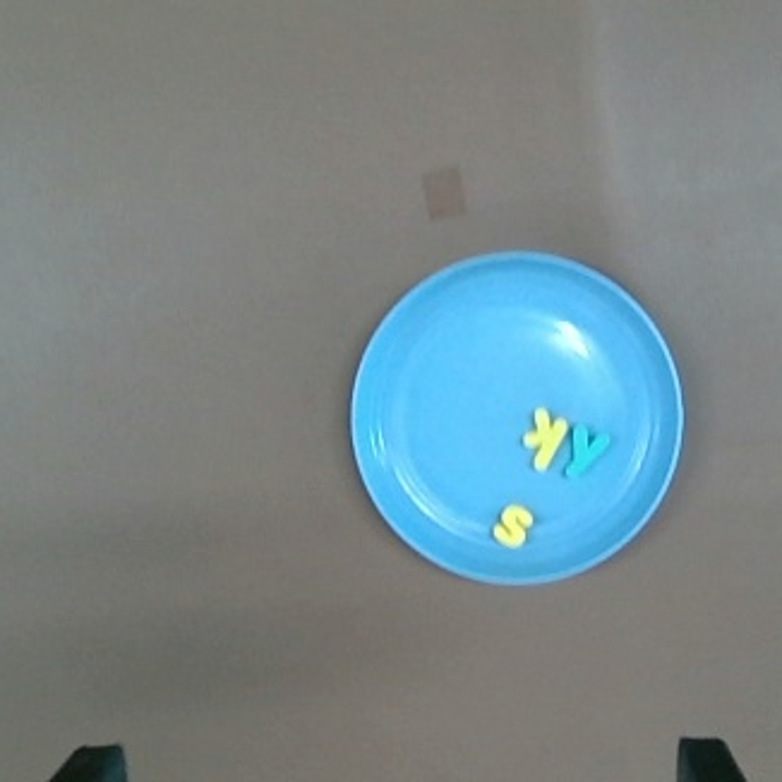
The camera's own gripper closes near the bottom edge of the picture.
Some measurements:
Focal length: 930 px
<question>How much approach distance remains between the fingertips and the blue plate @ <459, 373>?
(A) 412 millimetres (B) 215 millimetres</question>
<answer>(A)</answer>
